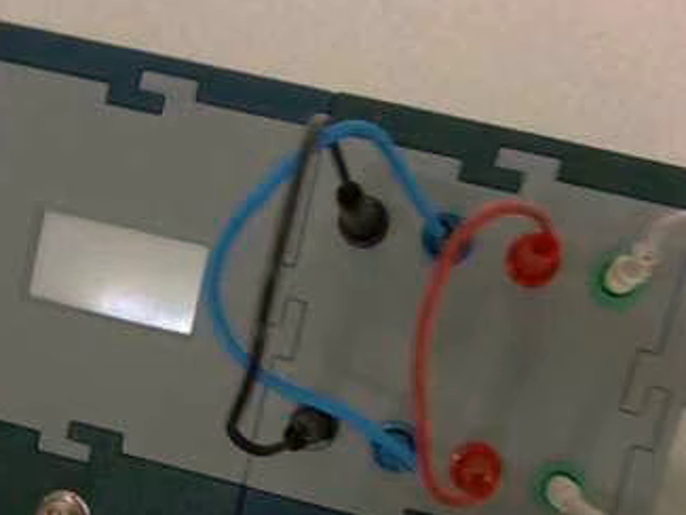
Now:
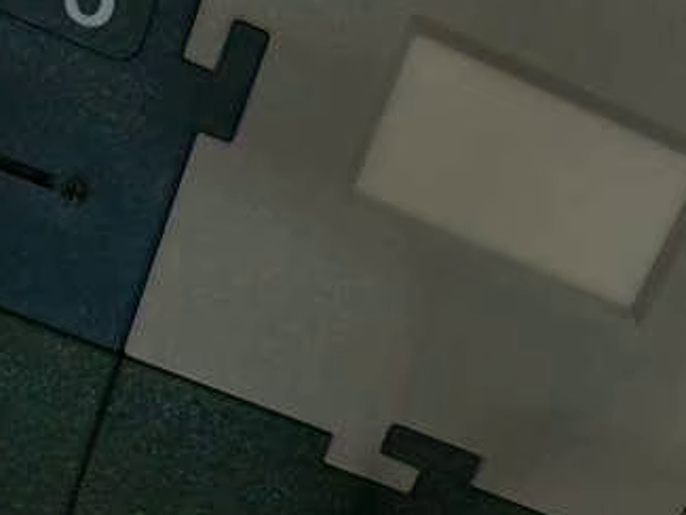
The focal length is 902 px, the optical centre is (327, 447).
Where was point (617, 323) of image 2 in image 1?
[182, 344]
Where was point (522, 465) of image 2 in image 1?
[148, 435]
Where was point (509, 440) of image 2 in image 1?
[137, 421]
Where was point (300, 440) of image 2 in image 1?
[23, 437]
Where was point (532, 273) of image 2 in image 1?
[127, 323]
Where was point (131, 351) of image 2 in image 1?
out of view
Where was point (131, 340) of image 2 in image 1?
out of view
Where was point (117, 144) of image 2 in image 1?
out of view
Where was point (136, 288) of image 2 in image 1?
out of view
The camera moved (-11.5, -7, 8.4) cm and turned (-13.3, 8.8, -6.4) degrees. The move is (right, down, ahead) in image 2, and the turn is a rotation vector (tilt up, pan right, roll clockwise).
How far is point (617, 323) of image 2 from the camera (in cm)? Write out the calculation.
Match in image 1: (182, 344)
Lens distortion: small
With the camera's turn undone = (182, 344) rotated by (13.3, -8.8, 6.4) degrees = (48, 88)
Disparity in x = 48 − 617 = -569 px
Pixels from centre = 48 − 327 = -279 px
Depth = (focal length × move right − pixels from centre × move ahead) / disparity = (902 × (-11.5) − (-279) × 8.4) / (-569) = (-10373 − (-2343.6)) / (-569) = -8029.4 / (-569) = 14.1 cm
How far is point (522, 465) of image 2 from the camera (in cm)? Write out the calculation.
Match in image 1: (148, 435)
Lens distortion: small
With the camera's turn undone = (148, 435) rotated by (13.3, -8.8, 6.4) degrees = (4, 186)
Disparity in x = 4 − 522 = -518 px
Pixels from centre = 4 − 327 = -323 px
Depth = (focal length × move right − pixels from centre × move ahead) / disparity = (902 × (-11.5) − (-323) × 8.4) / (-518) = (-10373 − (-2713.2)) / (-518) = -7659.8 / (-518) = 14.8 cm
